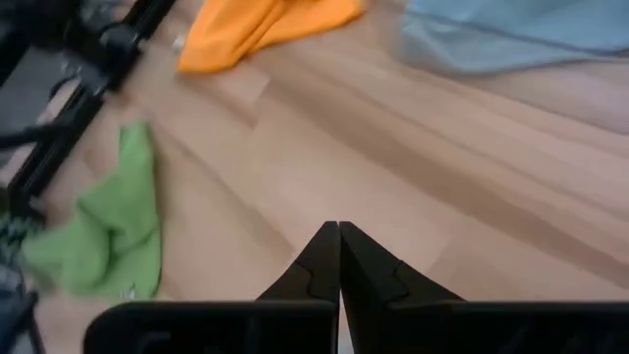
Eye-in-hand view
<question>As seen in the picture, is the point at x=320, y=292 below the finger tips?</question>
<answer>yes</answer>
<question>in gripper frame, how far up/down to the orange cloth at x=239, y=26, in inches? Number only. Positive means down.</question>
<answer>-3.8</answer>
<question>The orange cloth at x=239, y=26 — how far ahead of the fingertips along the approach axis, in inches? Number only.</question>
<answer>14.2</answer>
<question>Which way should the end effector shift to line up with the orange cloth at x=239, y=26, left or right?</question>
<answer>left</answer>
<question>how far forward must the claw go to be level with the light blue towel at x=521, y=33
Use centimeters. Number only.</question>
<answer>18.7</answer>
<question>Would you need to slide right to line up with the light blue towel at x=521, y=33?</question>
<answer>yes</answer>
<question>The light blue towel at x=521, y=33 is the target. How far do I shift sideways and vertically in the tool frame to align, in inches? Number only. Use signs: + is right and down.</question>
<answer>[6.3, -3.0]</answer>
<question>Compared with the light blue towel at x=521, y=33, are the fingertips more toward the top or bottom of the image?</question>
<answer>bottom</answer>
